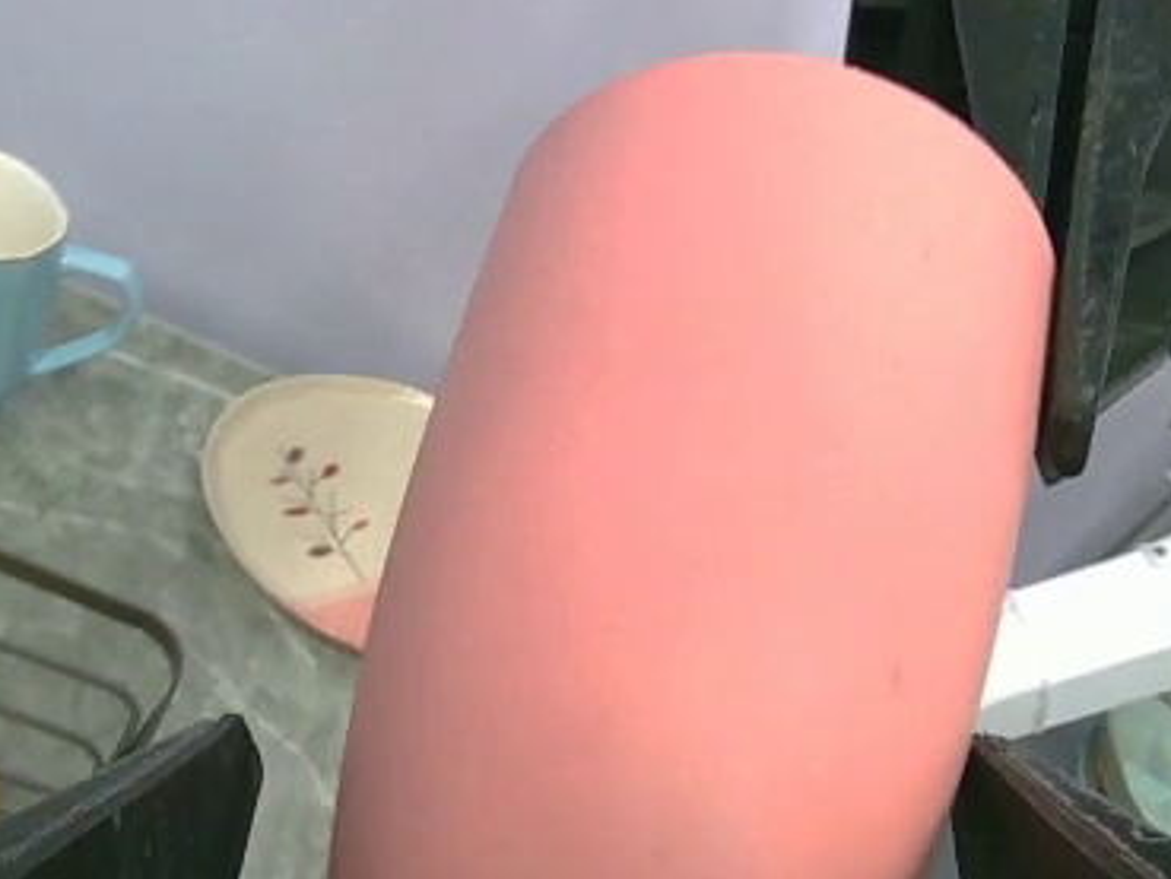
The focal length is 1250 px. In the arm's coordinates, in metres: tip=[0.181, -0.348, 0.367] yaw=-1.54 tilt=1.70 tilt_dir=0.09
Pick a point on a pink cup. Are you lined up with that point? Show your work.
Pink cup: at (690, 601)
Where the gripper would land if lowered vertically: (597, 758)
Error right in the picture: about -0.007 m (measured in the arm's xy plane; from this camera angle, the point appears right of the landing spot)
Error up in the picture: about -0.012 m (measured in the arm's xy plane; from this camera angle, the point appears above the landing spot)
Picture right, in the arm's axes = (cos(yaw), sin(yaw)) = (cos(-1.54), sin(-1.54)) = (0.031, -1.000)
Picture up, in the arm's axes = (-sin(yaw), cos(yaw)) = (1.000, 0.031)
Move = error right * picture right + error up * picture up = -0.007 * (0.031, -1.000) + (-0.012) * (1.000, 0.031) = (-0.012, 0.007) m
Target = tip + move = (0.181, -0.348) + (-0.012, 0.007) = (0.169, -0.341) m
Distance to move = sqrt((-0.012)^2 + 0.007^2) = 0.014 m
Lined up (within 0.02 m)? 0.014 < 0.02, so yes
